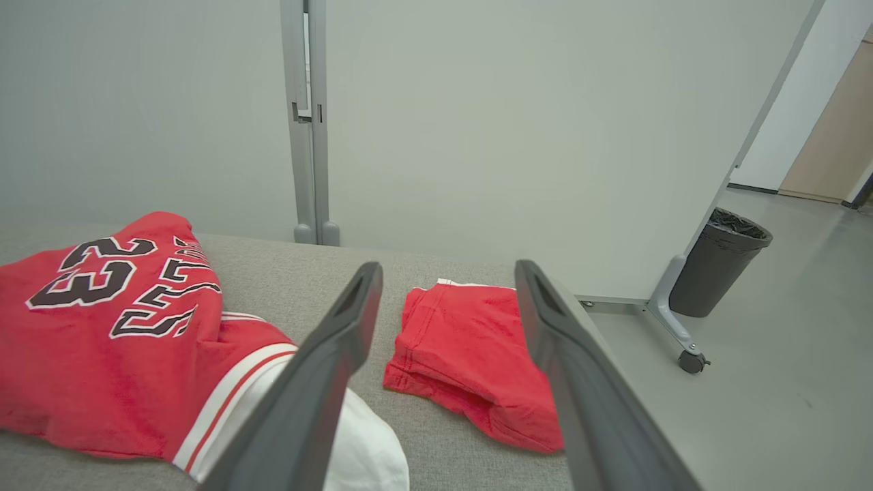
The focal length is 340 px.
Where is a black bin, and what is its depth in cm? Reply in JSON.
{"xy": [732, 241], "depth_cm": 89.4}
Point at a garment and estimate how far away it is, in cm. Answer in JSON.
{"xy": [462, 365], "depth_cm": 25.8}
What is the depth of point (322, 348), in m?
0.074
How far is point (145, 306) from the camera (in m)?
0.247
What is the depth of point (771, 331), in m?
1.051
